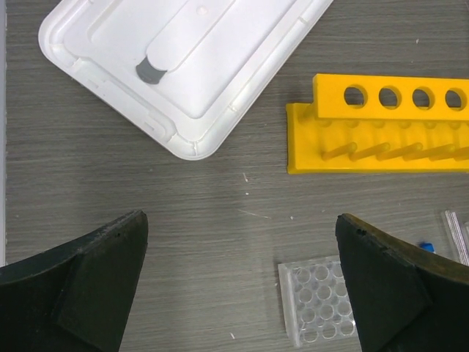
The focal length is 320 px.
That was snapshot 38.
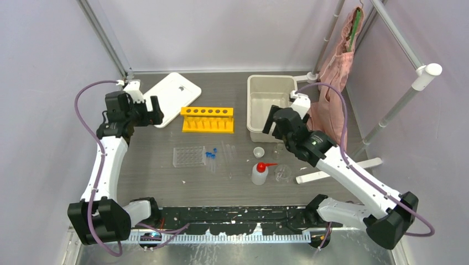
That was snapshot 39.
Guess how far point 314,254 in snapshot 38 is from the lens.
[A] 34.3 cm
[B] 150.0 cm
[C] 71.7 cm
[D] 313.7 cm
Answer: A
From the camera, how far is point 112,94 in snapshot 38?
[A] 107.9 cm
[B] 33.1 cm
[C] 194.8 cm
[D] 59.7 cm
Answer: B
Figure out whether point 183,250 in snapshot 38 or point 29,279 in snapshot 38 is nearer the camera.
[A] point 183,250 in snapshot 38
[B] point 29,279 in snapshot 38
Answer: B
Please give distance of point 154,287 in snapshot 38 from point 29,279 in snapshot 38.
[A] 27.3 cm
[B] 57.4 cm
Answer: A
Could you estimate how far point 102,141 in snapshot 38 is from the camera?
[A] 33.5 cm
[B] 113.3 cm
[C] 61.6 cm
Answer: A
